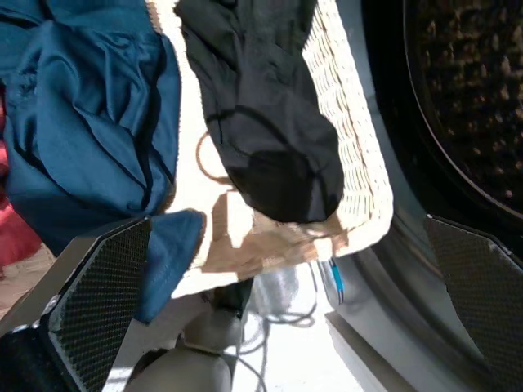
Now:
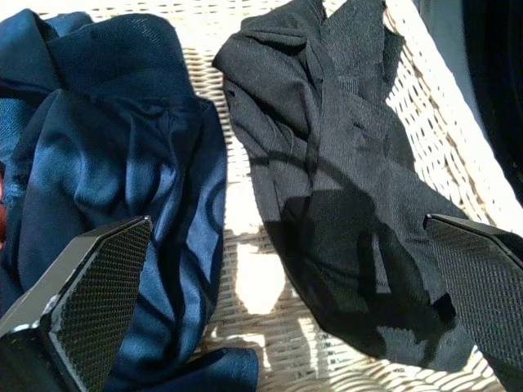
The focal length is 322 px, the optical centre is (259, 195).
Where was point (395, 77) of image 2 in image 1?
[310, 28]
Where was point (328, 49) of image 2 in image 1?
[256, 5]
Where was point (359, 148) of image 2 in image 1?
[268, 79]
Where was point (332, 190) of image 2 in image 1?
[249, 107]
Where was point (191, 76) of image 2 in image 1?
[152, 13]
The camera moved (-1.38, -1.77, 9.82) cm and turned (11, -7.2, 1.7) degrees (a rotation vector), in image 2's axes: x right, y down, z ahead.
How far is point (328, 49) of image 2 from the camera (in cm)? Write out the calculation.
Match in image 1: (256, 5)
Lens distortion: small
Corrected for the turn = (256, 5) rotated by (-11, 7.2, -1.7) degrees = (291, 80)
Parallax in x = 291 − 328 = -37 px
Pixels from centre = 291 − 259 = 32 px
Depth = (focal length × move right − pixels from centre × move ahead) ÷ parallax = (322 × (-1.38) − 32 × 9.82) ÷ (-37) = (-444.36 − 314.24) ÷ (-37) = -758.6 ÷ (-37) = 20.5 cm
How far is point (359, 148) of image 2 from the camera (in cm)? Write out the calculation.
Match in image 1: (268, 79)
Lens distortion: small
Corrected for the turn = (268, 79) rotated by (-11, 7.2, -1.7) degrees = (305, 144)
Parallax in x = 305 − 359 = -54 px
Pixels from centre = 305 − 259 = 46 px
Depth = (focal length × move right − pixels from centre × move ahead) ÷ parallax = (322 × (-1.38) − 46 × 9.82) ÷ (-54) = (-444.36 − 451.72) ÷ (-54) = -896.08 ÷ (-54) = 16.6 cm
